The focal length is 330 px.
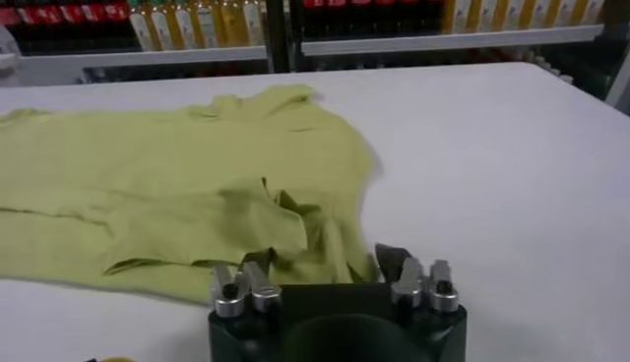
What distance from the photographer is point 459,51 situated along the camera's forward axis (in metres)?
1.199

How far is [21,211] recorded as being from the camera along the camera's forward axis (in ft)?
1.023

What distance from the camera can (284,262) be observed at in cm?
24.3

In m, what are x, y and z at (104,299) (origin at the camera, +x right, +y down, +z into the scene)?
(-0.158, 0.084, 0.239)

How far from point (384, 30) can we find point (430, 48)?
155 millimetres

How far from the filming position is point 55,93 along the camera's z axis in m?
0.571

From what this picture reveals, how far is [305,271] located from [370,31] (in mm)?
972

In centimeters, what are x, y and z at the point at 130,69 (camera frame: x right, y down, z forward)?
(-75.4, -47.2, 129.8)

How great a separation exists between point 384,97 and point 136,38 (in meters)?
0.974

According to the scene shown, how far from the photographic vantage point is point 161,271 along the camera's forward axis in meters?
0.246

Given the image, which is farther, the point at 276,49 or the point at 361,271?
the point at 276,49

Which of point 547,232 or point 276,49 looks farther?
point 276,49

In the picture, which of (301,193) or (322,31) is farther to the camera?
(322,31)

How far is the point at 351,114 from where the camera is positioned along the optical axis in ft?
1.451

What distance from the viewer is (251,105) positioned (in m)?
0.469

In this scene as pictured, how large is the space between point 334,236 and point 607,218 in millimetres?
232

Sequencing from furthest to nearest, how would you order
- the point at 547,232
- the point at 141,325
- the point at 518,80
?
the point at 518,80
the point at 547,232
the point at 141,325

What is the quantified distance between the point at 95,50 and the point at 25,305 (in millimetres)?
1123

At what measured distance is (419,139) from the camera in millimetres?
385

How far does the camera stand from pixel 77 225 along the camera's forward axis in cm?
29.2

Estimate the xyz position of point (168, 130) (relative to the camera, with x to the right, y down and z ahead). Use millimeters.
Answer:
(-196, -74, 428)

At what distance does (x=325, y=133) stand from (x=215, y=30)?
32.73 inches

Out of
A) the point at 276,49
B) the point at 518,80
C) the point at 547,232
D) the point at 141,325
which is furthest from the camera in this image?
the point at 276,49
